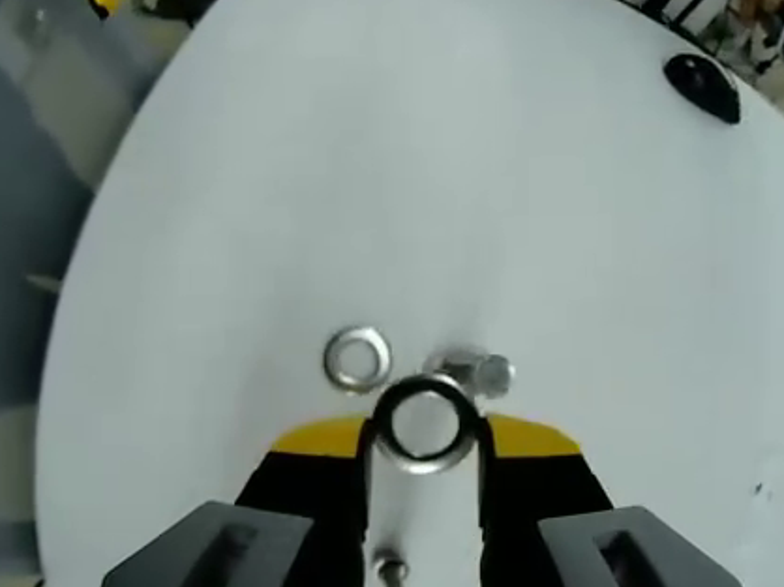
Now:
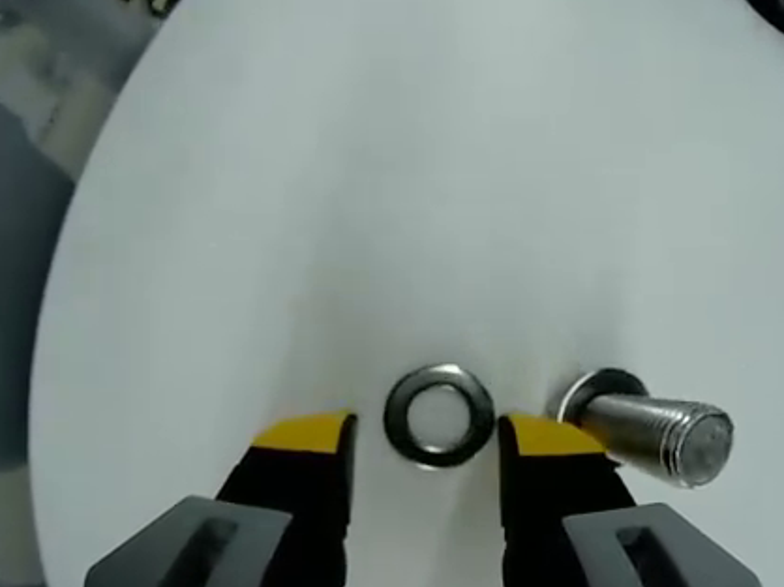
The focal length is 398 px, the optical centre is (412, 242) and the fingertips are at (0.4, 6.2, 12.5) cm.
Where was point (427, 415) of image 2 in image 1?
[348, 360]
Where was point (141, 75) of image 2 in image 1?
[161, 99]
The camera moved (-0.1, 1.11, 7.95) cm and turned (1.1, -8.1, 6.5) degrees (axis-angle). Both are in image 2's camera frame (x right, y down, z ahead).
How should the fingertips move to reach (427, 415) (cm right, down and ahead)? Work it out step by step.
Same point in image 1: (348, 360)
Lens distortion: small
With the camera's turn undone = (348, 360) rotated by (-1.1, 8.1, -6.5) degrees = (419, 370)
Parallax in y = 370 - 415 = -45 px
Pixels from centre = 370 - 242 = 128 px
Depth = (focal length · move down - pixels from centre · move ahead) / parallax = (398 · 1.11 - 128 · 7.95) / (-45) = (441.78 - 1017.6) / (-45) = -575.82 / (-45) = 12.8 cm
Right of the camera ≈ 0.5 cm
Down from the camera ≈ 5.9 cm
From the fingertips = (right, down, depth) - fingertips = (0.5, 5.9, 12.8) - (0.4, 6.2, 12.5) = (0.1, -0.3, 0.3) cm
Is that point where the fingertips would close? yes
